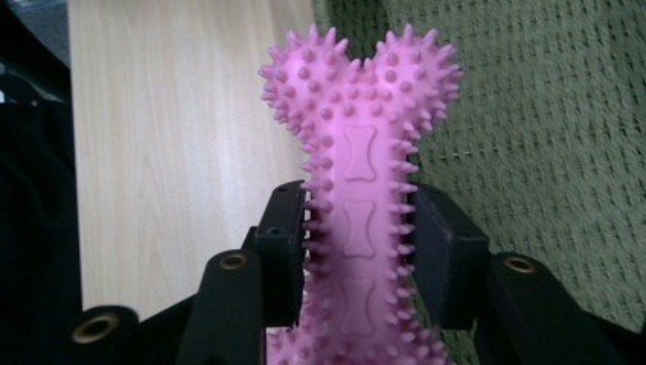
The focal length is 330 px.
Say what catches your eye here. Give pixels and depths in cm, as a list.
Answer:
- pink spiky bone-shaped toy (358, 152): 7.8 cm

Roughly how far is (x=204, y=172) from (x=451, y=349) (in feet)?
0.795

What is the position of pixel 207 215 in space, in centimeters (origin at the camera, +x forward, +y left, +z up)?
(28.4, 9.8, -2.8)

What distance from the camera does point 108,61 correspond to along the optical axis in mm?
320

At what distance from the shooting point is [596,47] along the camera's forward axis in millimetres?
264

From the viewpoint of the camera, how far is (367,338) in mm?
73

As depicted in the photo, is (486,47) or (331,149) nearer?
(331,149)

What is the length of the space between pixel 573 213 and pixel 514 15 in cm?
16.9

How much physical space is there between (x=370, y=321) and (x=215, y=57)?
11.78 inches

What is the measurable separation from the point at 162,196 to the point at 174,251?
5.0 centimetres

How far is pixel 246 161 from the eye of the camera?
0.945 ft

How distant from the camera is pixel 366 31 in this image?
28.9cm

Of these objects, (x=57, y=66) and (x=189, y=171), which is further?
(x=57, y=66)

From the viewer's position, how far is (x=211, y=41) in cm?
31.1

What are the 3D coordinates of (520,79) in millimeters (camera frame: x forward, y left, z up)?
(268, -161, 84)

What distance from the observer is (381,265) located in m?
0.074

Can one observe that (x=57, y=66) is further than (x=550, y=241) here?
Yes

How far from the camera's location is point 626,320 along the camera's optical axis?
23.4 centimetres
